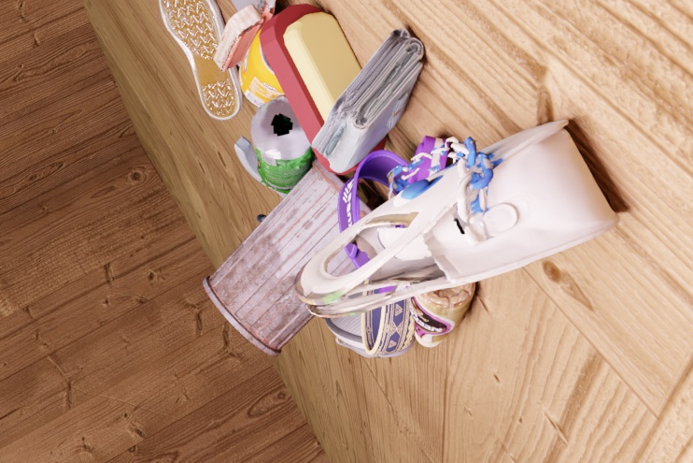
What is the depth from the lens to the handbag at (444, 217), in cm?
58.1
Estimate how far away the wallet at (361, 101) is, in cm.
73.5
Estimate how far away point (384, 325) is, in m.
0.974
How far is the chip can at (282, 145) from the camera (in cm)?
101.4
